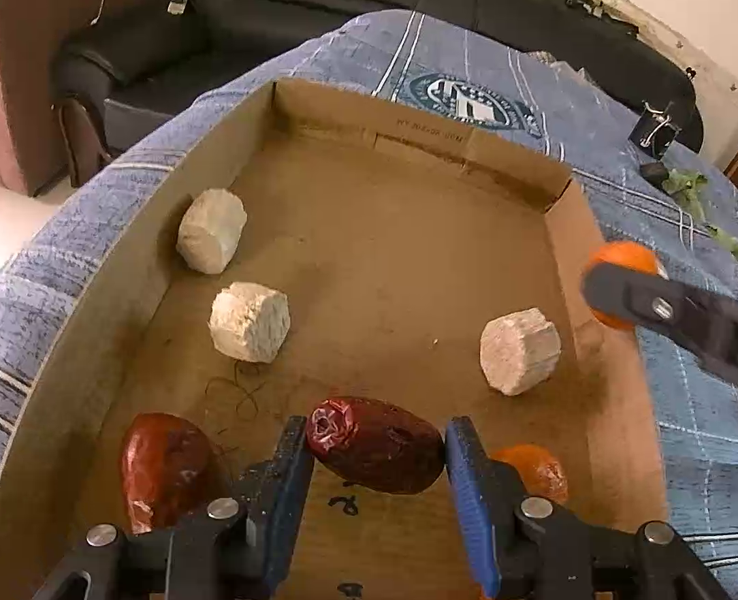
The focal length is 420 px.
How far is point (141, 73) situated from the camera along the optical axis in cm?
93.7

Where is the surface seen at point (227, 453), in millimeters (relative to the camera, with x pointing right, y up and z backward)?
(-46, -49, -124)

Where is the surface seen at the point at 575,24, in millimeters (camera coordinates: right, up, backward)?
(631, 869, -980)

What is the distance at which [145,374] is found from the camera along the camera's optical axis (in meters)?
0.133

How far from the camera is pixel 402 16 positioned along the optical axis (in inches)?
19.68

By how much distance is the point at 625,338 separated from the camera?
162mm

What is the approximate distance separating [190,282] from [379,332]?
0.263ft

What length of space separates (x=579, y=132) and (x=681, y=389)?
0.314 m

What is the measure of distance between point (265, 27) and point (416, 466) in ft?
4.634

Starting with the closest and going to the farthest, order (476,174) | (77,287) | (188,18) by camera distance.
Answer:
(77,287) < (476,174) < (188,18)

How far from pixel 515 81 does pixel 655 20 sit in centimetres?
121.7

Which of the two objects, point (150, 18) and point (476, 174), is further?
point (150, 18)

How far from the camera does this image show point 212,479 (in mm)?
105

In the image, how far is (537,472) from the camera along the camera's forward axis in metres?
0.117

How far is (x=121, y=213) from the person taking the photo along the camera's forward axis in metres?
0.170

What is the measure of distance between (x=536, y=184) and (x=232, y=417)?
0.225m

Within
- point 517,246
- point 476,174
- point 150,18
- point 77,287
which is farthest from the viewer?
point 150,18

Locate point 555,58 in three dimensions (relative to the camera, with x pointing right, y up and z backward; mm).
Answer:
(562, 747, -1035)

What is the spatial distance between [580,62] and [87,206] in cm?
135.4

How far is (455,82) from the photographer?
38.1 centimetres

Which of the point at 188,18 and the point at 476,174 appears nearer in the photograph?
the point at 476,174

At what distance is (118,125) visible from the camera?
94.1cm

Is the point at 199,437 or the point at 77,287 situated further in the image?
the point at 77,287
